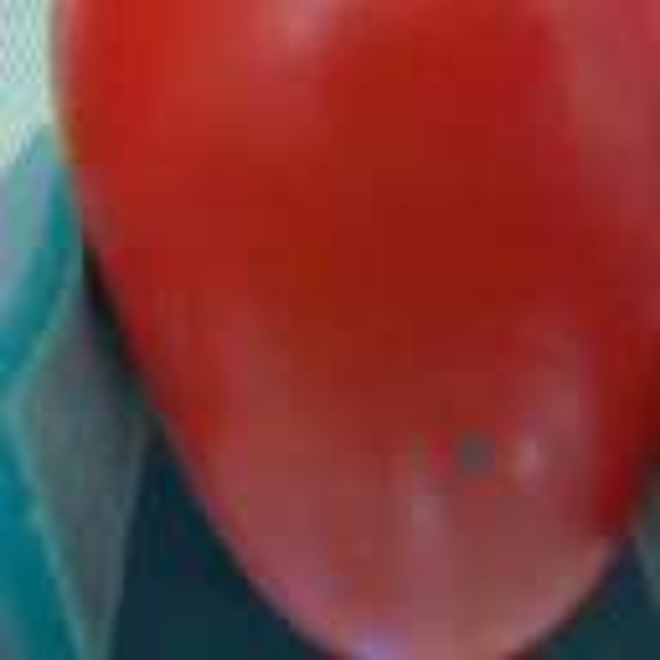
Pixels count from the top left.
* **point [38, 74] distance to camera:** 0.13 metres
